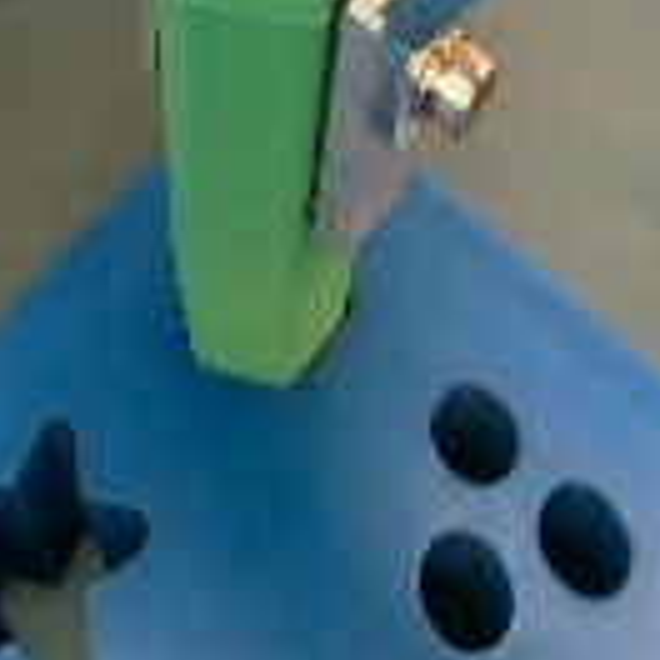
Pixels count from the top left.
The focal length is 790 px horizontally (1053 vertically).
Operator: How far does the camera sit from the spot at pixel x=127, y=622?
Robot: ~15.1 centimetres
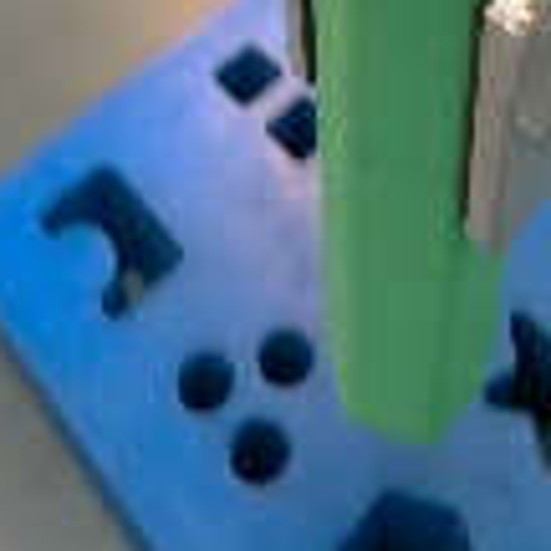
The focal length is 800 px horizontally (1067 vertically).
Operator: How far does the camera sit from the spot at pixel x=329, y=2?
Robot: ~12.4 centimetres
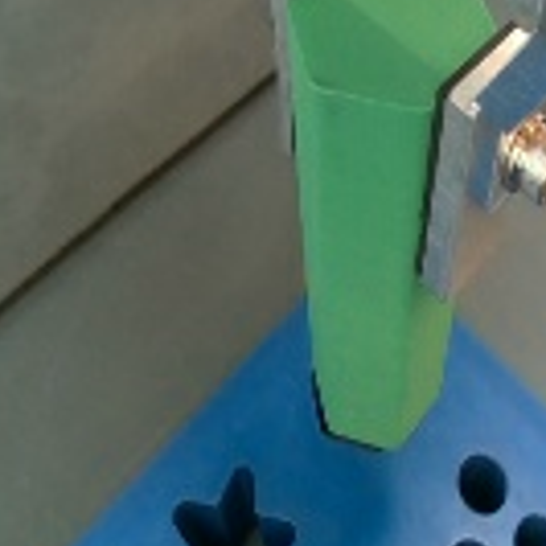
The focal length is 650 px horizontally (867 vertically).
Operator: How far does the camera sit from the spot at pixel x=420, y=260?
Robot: ~13.5 centimetres
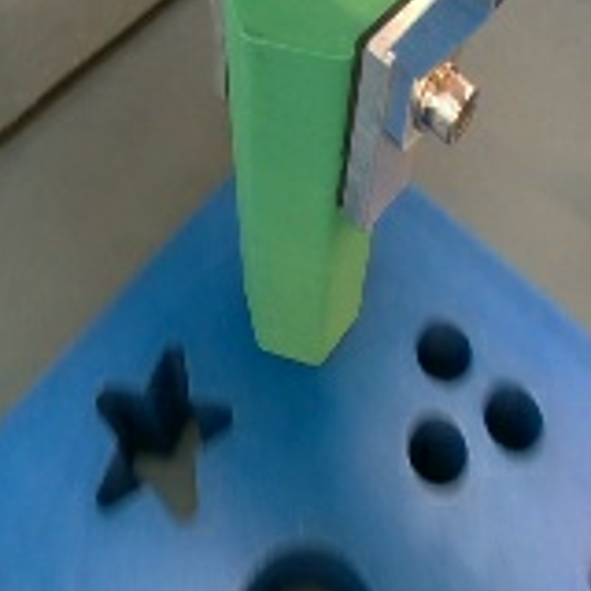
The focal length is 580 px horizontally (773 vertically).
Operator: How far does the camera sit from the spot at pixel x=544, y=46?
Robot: ~32.5 centimetres
